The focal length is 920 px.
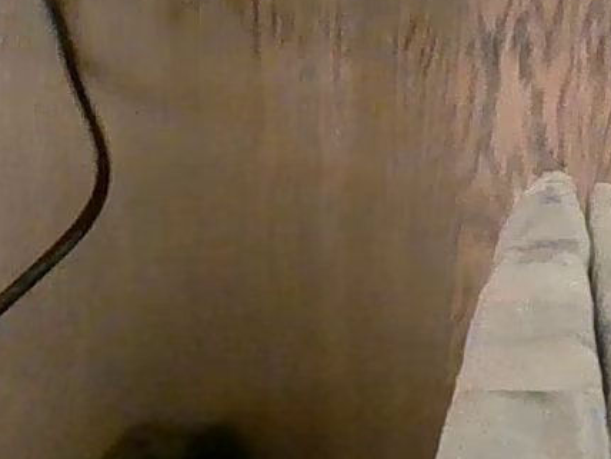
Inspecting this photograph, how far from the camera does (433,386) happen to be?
61.3 centimetres

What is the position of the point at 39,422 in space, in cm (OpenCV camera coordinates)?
(-19.7, 14.9, 75.5)

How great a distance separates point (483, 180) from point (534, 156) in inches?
1.42

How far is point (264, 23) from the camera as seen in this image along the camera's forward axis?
583 millimetres

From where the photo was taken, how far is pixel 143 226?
0.662 meters

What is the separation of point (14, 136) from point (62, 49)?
7.6cm

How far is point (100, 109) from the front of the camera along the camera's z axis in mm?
646

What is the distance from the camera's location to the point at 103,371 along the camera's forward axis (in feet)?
2.348

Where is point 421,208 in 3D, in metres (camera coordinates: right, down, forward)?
(0.075, -0.013, 0.578)

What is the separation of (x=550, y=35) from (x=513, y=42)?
0.073 feet

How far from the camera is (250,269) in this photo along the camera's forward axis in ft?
2.100

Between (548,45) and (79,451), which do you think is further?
(79,451)

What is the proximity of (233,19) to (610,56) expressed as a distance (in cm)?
23.2

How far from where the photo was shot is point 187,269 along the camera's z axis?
2.162 ft

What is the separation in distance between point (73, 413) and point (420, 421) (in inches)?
10.80

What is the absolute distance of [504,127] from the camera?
0.542m

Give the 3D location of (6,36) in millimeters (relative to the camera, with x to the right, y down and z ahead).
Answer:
(-189, -125, 655)

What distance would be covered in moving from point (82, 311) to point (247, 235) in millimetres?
150

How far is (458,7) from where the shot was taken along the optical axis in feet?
1.746

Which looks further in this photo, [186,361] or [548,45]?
[186,361]
